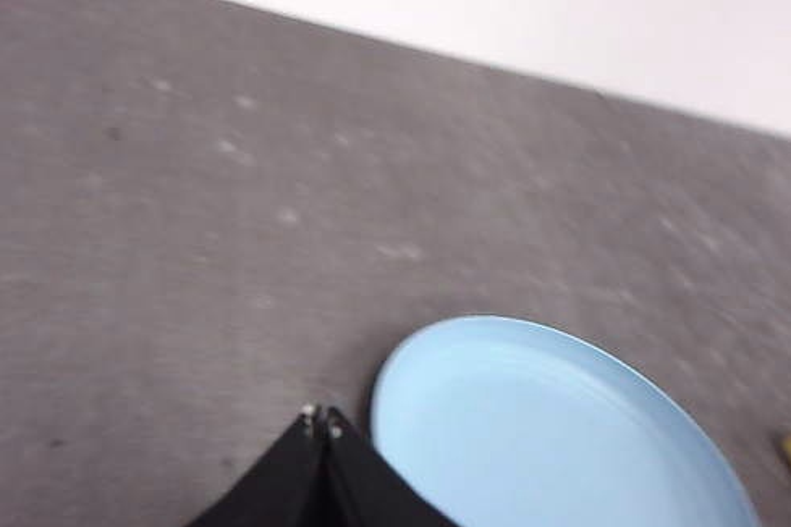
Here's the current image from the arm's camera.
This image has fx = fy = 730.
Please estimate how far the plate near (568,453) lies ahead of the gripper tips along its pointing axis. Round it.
Still 22 cm.
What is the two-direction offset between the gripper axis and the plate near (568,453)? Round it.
Move 13 cm to the right and 15 cm down.
